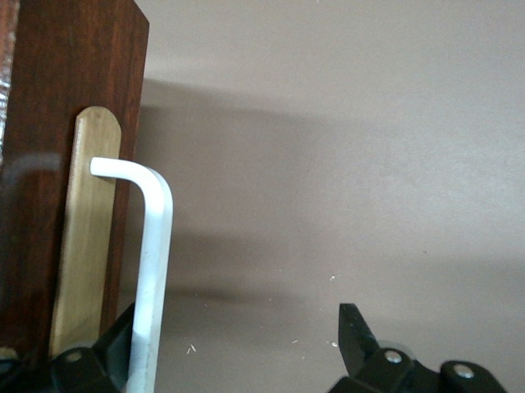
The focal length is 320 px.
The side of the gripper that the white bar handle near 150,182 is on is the left.
